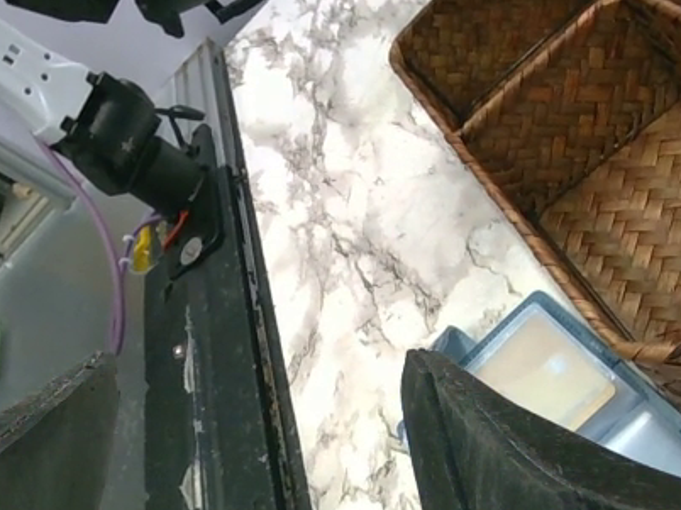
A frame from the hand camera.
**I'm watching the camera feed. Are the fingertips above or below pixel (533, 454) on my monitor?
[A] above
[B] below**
A

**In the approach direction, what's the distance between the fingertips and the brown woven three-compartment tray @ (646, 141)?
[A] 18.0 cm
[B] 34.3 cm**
A

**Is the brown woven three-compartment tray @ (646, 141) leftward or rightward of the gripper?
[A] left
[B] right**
B

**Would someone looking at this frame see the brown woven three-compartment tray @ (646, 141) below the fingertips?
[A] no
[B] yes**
A

